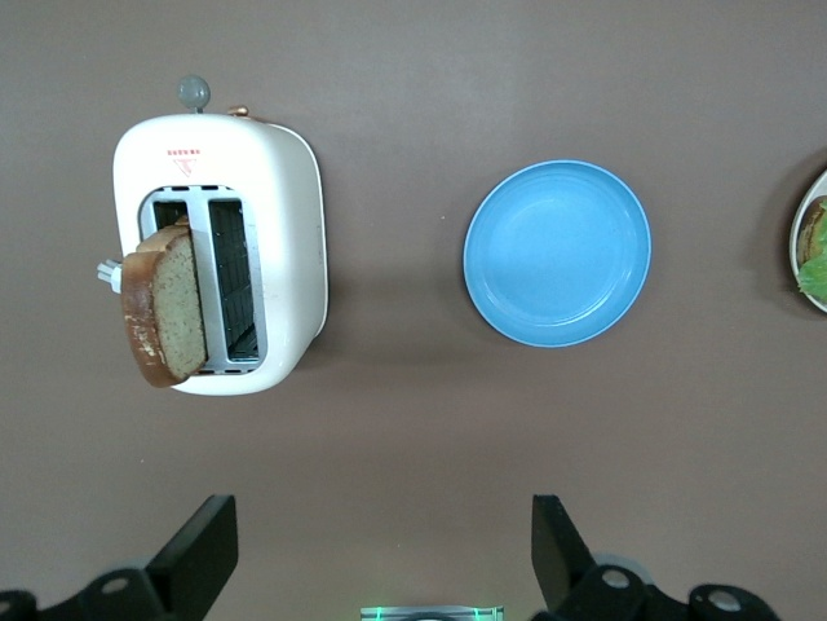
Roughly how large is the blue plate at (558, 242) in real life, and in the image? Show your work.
Actual size ≈ 19.6 cm
Edges: (464, 253), (650, 253)
Apparent size = 650 - 464 = 186 px
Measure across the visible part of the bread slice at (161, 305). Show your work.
Actual size ≈ 10.5 cm
Edges: (152, 236), (172, 385)
Apparent size = √((172 - 152)² + (385 - 236)²) = 150 px
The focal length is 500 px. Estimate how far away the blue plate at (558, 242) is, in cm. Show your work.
Depth = focal length × actual size / apparent size = 500 × 19.6 / 186 = 52.7 cm
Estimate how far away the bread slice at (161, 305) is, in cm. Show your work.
Depth = focal length × actual size / apparent size = 500 × 10.5 / 150 = 35.0 cm
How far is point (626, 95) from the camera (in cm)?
50.6
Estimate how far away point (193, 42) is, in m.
0.487
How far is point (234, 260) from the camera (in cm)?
41.6
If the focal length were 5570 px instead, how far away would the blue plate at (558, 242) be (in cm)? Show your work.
Depth = focal length × actual size / apparent size = 5570 × 19.6 / 186 = 586.9 cm
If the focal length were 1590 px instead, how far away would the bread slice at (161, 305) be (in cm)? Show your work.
Depth = focal length × actual size / apparent size = 1590 × 10.5 / 150 = 111.3 cm
